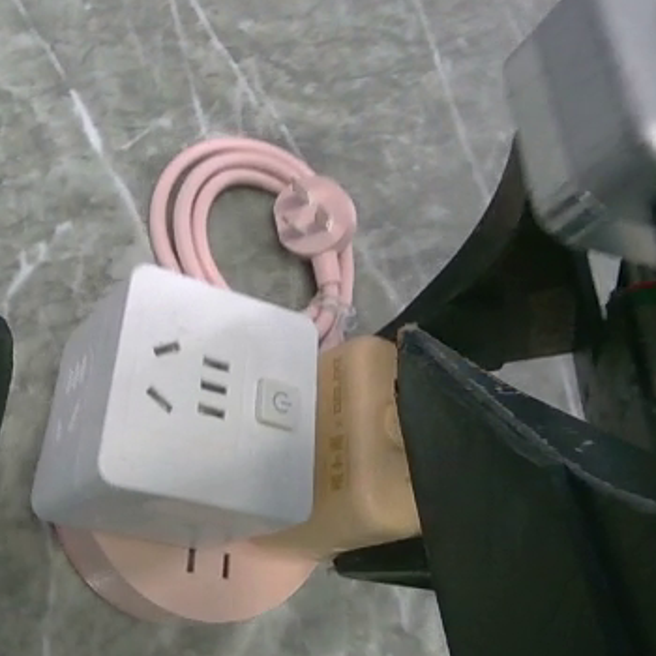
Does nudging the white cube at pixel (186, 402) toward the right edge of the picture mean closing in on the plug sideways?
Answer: yes
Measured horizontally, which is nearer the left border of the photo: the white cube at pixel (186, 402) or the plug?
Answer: the white cube
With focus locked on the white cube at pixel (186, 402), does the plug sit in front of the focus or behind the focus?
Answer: behind the focus
